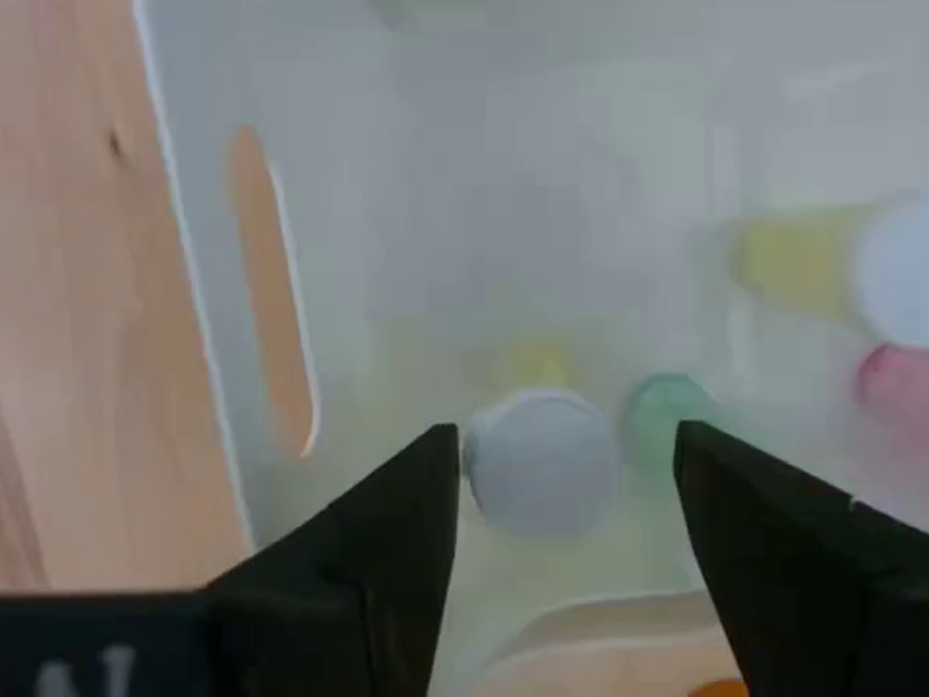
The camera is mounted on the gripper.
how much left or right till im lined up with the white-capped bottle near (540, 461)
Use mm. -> left: 6
